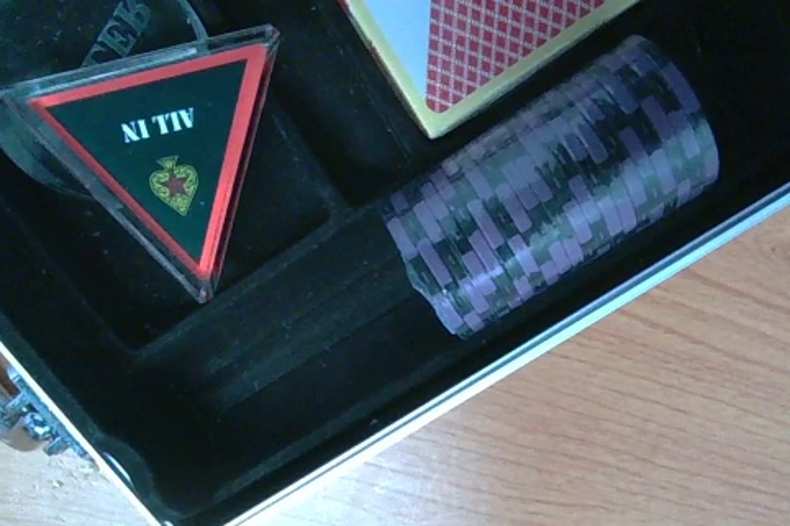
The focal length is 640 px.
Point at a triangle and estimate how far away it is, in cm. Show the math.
Location: (158, 133)
Opposite edges: (43, 126), (242, 173)
Size in pixels = sqrt((242 - 43)^2 + (173 - 126)^2) = 204 px
True size ≈ 5.1 cm
Distance from the camera = focal length * true size / size in pixels = 640 * 5.1 / 204 = 16.0 cm
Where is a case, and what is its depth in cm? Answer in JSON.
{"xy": [213, 408], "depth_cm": 19.6}
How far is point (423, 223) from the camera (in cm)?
14.3
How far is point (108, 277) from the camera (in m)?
0.182
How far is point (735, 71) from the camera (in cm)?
15.1
